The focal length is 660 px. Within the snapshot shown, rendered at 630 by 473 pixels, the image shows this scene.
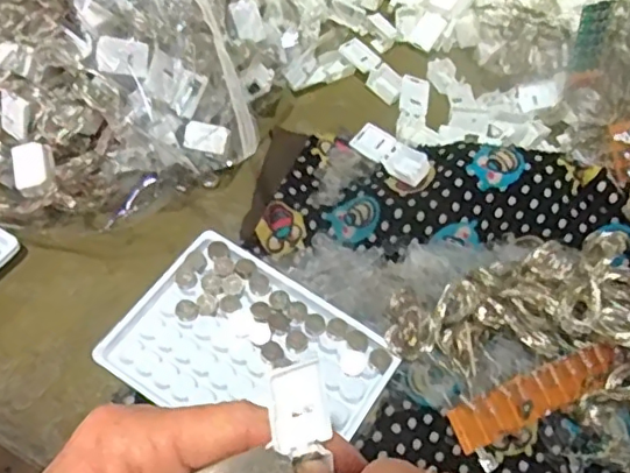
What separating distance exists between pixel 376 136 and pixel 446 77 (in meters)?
0.098

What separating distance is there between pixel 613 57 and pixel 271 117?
23.2 centimetres

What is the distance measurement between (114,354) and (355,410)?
12.5 cm

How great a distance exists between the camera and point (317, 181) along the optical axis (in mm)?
415

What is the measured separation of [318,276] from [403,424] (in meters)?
0.093

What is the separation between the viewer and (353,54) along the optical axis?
1.571 ft

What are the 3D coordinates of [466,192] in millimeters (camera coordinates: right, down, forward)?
(88, -25, 387)

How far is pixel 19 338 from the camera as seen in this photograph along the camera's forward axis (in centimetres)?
34.8

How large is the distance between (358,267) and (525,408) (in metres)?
0.115

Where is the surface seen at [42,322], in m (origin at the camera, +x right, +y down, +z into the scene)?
(-0.146, 0.046, 0.354)

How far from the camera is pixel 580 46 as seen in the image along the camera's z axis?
45.8 centimetres

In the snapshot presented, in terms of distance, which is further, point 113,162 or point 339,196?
point 339,196

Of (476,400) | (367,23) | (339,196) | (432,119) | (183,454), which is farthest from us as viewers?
(367,23)

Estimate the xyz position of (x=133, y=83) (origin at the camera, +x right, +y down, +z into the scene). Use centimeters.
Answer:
(-10.2, -8.6, 37.1)

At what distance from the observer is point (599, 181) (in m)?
0.381

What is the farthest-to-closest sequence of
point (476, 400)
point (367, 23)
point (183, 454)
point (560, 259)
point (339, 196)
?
point (367, 23) > point (339, 196) > point (560, 259) > point (476, 400) > point (183, 454)

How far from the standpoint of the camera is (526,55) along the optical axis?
0.481 metres

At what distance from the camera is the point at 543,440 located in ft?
1.093

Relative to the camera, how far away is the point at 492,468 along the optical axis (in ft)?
1.048

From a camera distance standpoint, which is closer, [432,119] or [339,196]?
[339,196]

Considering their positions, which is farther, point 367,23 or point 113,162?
point 367,23

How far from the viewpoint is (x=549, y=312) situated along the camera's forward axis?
1.120 ft

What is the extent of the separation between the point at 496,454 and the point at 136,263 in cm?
22.0
